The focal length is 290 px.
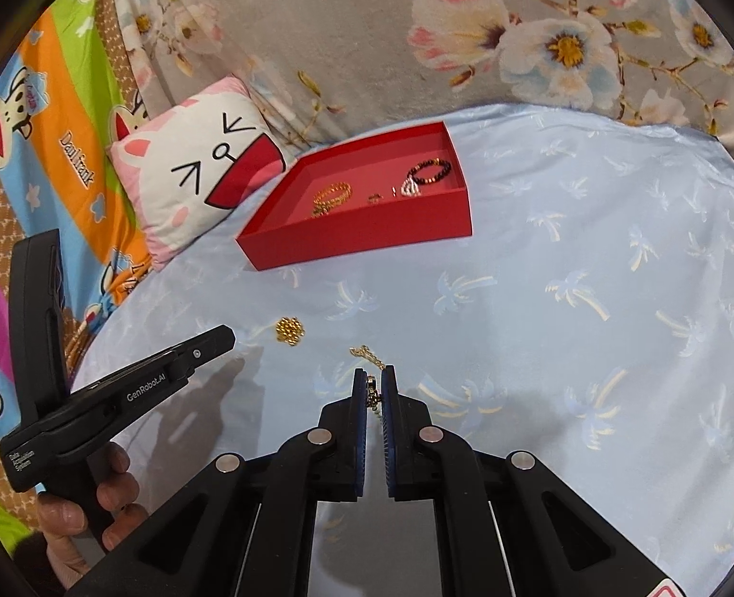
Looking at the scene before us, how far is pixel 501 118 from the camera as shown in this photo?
1.237ft

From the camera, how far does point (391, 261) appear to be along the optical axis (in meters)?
0.264

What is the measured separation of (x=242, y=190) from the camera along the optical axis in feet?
1.683

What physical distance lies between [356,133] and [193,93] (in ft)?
1.496

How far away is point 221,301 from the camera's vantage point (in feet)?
1.017

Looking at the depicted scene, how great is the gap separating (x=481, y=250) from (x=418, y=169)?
0.654 ft

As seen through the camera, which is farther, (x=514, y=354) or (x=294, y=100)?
(x=294, y=100)

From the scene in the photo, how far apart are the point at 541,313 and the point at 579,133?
1.106 feet

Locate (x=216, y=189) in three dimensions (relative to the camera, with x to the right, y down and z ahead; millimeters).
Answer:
(-286, -207, 482)

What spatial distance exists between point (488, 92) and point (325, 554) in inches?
24.29

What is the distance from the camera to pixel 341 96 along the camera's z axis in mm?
482

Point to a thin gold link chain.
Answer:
(368,354)

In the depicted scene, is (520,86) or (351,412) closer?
(351,412)

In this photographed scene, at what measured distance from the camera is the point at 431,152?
16.21 inches

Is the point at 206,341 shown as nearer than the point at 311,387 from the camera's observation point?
Yes

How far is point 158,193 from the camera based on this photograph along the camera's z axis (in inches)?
17.22

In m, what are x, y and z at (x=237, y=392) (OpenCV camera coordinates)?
(-0.102, 0.073, 0.209)

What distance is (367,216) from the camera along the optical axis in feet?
0.840
